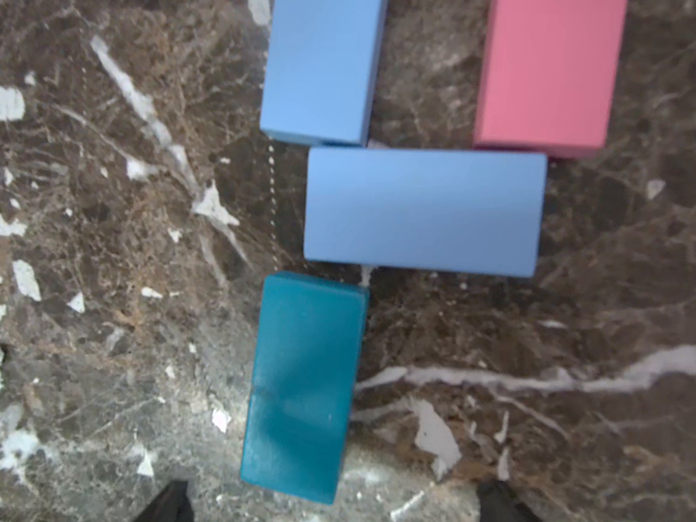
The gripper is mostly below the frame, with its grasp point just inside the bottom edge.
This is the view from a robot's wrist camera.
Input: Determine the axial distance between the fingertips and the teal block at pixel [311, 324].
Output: Approximately 0.032 metres.
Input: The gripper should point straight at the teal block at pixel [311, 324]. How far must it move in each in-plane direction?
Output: Approximately 0.007 metres to the left and 0.027 metres up.
